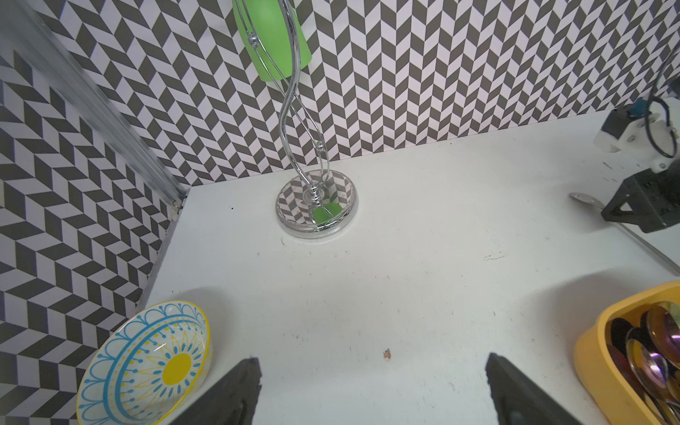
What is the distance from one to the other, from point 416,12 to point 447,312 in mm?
425

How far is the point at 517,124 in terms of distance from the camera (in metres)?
0.548

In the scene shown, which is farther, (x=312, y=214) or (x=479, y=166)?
(x=479, y=166)

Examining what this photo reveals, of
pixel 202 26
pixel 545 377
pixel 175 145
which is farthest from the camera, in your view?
pixel 175 145

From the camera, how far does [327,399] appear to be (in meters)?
0.267

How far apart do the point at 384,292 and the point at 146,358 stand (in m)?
0.302

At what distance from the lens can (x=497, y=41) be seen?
0.424 m

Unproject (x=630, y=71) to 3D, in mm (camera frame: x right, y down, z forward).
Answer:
(572, -319, 510)

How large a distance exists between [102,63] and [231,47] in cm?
18.3

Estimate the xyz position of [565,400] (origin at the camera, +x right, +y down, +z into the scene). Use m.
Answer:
(0.210, 0.165, 0.245)

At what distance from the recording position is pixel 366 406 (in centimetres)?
26.0

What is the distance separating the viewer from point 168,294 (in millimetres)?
363

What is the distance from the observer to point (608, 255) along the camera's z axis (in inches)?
13.39

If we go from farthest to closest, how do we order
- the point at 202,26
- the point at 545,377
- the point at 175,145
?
the point at 175,145
the point at 202,26
the point at 545,377

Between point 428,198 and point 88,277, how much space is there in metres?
0.541

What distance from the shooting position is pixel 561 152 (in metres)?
0.484

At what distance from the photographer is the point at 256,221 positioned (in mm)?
444

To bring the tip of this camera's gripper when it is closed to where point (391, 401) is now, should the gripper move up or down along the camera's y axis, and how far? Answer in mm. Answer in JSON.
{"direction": "down", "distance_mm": 126}

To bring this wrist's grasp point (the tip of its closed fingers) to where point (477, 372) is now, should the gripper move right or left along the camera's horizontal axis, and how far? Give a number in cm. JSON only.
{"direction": "right", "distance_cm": 13.0}

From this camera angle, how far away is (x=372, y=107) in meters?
0.464

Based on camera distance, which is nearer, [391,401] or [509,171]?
[391,401]

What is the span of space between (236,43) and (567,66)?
0.612 m

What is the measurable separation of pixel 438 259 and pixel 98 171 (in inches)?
21.63

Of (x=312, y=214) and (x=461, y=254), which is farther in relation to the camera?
(x=312, y=214)

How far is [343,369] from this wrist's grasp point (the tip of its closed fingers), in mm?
216

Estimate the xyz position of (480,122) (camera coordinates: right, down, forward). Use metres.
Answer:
(0.266, -0.221, 0.531)

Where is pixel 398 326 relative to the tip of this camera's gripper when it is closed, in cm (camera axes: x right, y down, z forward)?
(4.8, 6.7, 21.2)
